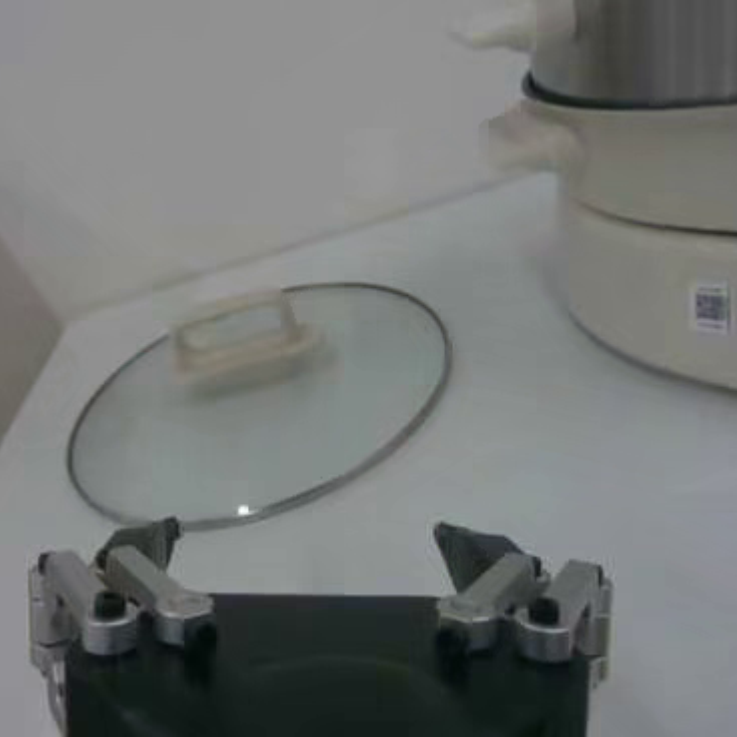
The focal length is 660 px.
Work out how far the lid seen at x=243, y=417 is from the camera's viewpoint.
It's roughly 0.441 m from the lens.

Please estimate the real-world length of the lid seen at x=243, y=417, taking its longest visible dimension.
Roughly 0.272 m.

